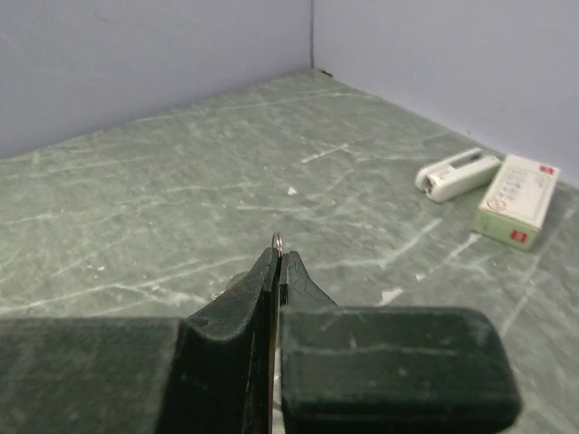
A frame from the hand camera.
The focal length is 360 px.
| estimated 3D distance, the spot at <135, 64> to the spot at <297, 149> | 31.4 centimetres |
| closer one (the spot at <116, 166>, the spot at <135, 64>) | the spot at <116, 166> |
| estimated 3D distance, the spot at <301, 166> to the spot at <335, 59> | 36.3 centimetres |
| deeper object, the spot at <521, 283> vs the spot at <297, 149> | the spot at <297, 149> |
